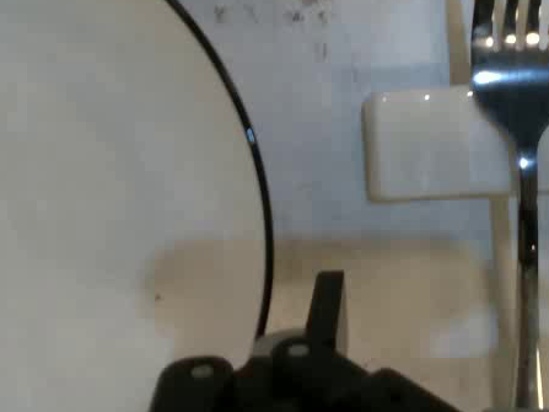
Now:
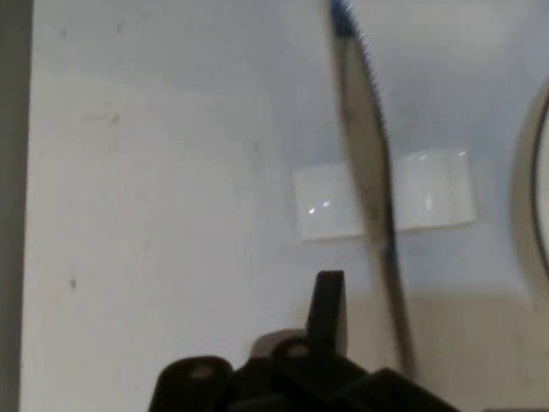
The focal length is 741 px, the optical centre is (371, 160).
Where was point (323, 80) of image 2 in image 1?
out of view
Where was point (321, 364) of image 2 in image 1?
on the gripper
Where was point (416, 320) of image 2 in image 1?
out of view
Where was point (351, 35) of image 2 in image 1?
out of view
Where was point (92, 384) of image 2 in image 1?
out of view
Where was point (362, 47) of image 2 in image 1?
out of view
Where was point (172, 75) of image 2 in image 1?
out of view
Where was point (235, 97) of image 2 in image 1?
out of view
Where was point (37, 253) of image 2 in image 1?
out of view
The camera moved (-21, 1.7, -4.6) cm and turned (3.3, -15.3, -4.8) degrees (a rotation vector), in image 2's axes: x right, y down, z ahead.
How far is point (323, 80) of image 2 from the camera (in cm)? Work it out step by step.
In image 1: out of view, so can't triangulate
Estimated depth ≈ 32.1 cm
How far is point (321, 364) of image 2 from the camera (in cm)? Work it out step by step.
In image 1: it moves with the camera, so can't triangulate
Estimated depth ≈ 12.2 cm
